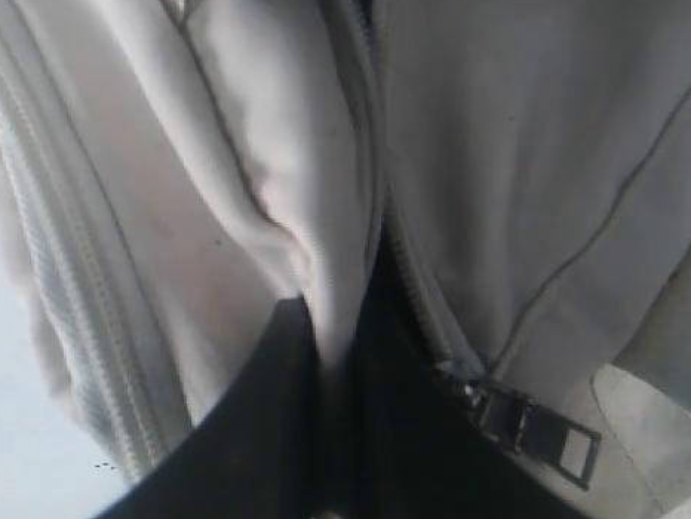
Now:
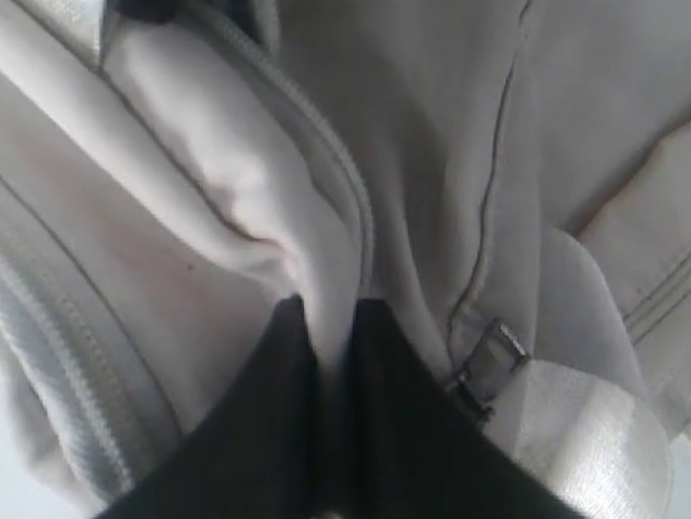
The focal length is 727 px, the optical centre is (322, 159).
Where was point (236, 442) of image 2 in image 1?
on the gripper
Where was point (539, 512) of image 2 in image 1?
on the gripper
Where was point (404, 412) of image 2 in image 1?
on the gripper
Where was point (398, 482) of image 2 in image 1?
on the gripper
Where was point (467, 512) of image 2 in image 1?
on the gripper
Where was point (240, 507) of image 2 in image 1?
on the gripper
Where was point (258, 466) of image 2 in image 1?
on the gripper
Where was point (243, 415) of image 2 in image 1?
on the gripper
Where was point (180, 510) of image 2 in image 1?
on the gripper
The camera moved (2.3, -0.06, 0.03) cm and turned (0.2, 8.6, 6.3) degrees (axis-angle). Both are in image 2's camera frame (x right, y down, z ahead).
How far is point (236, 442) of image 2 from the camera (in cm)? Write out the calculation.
Match in image 1: it moves with the camera, so can't triangulate
Depth ≈ 7.7 cm
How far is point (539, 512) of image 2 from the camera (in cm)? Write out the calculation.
Match in image 1: it moves with the camera, so can't triangulate
Depth ≈ 6.5 cm
